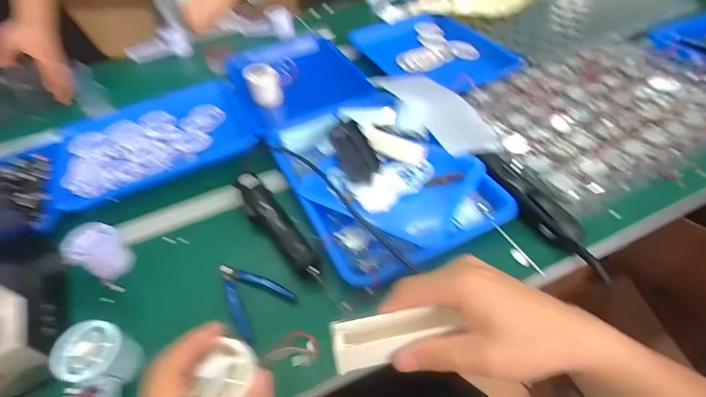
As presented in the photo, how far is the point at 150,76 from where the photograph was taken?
96.2 cm

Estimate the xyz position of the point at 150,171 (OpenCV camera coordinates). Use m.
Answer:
(-0.349, -0.046, 0.607)

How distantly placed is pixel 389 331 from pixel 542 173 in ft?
1.21

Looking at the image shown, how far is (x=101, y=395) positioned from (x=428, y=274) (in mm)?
332

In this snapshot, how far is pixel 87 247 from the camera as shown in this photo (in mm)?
449

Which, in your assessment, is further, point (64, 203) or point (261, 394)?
point (64, 203)

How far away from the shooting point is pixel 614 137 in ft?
1.76

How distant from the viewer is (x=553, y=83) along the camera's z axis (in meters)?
0.67

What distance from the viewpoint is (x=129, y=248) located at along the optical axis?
18.73 inches

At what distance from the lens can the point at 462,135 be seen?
1.817 ft

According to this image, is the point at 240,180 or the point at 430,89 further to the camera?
the point at 430,89

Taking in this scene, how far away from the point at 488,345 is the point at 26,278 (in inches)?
21.92

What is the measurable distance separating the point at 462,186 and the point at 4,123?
3.113 feet

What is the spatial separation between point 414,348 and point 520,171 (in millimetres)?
362

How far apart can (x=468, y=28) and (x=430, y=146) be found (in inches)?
19.07

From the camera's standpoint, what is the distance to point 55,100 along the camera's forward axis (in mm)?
782

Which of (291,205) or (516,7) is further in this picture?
(516,7)

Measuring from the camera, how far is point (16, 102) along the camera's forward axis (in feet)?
2.49

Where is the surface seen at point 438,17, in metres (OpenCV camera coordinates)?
(0.214, -0.455, 0.918)

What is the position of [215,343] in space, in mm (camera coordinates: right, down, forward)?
(-102, 107, 257)

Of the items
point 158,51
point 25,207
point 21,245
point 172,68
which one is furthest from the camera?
point 172,68

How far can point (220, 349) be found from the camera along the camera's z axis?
0.26m

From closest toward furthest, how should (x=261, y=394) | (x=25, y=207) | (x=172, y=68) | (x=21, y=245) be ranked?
1. (x=261, y=394)
2. (x=21, y=245)
3. (x=25, y=207)
4. (x=172, y=68)
